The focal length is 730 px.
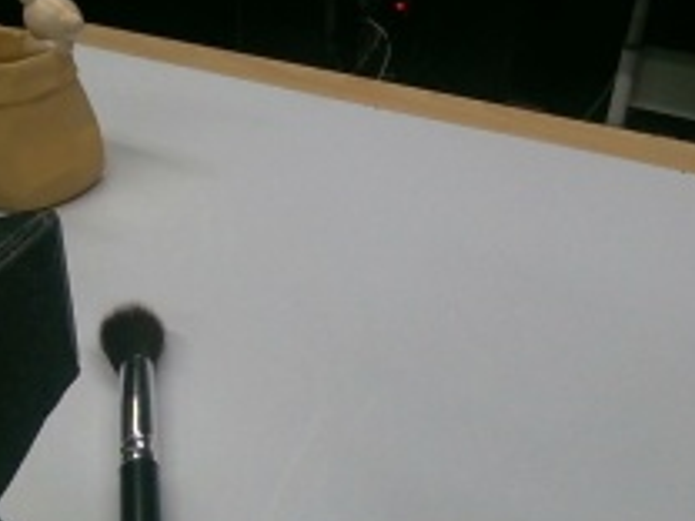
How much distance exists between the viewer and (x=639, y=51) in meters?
1.556

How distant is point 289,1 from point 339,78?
118.7 centimetres

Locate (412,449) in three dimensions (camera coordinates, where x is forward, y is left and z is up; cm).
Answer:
(24.7, -2.2, -6.3)

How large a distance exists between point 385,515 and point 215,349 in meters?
0.100

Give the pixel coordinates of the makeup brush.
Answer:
[135,432]

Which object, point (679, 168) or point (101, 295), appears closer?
point (101, 295)

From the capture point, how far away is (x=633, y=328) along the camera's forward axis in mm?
298

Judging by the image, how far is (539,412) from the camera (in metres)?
0.260

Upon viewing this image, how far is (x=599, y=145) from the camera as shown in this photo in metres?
0.485

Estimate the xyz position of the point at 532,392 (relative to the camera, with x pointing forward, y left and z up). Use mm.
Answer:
(268, -68, -48)

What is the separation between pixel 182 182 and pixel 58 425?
0.180 m

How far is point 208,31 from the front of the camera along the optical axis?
5.481 ft

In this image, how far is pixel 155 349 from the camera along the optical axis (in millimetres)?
276

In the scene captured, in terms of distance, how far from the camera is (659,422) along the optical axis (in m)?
0.256

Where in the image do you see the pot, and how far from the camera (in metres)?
(8,118), 0.349 metres

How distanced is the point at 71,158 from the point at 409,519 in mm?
258

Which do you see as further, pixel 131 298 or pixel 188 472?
pixel 131 298

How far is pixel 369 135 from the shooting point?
1.502 feet

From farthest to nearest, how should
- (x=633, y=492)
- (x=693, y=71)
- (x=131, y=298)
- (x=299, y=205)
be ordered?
1. (x=693, y=71)
2. (x=299, y=205)
3. (x=131, y=298)
4. (x=633, y=492)
